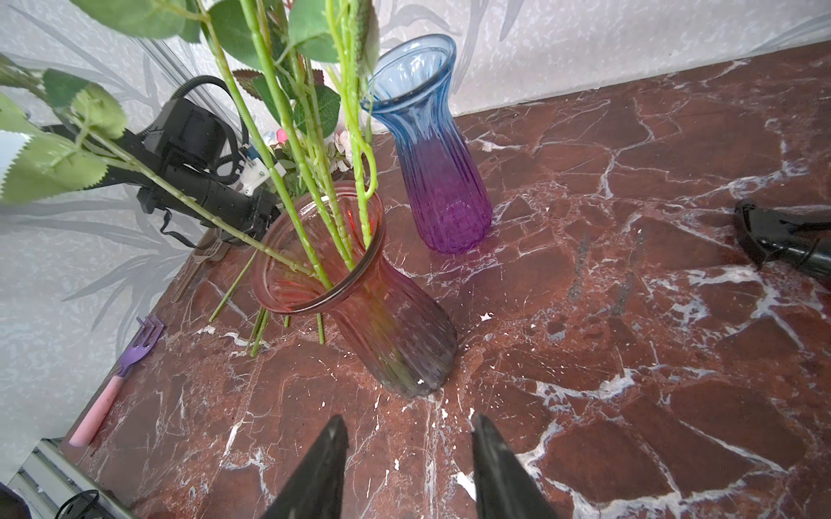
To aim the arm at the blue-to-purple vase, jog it 3.4cm to the right and 5.0cm up.
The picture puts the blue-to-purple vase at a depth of 29.9cm.
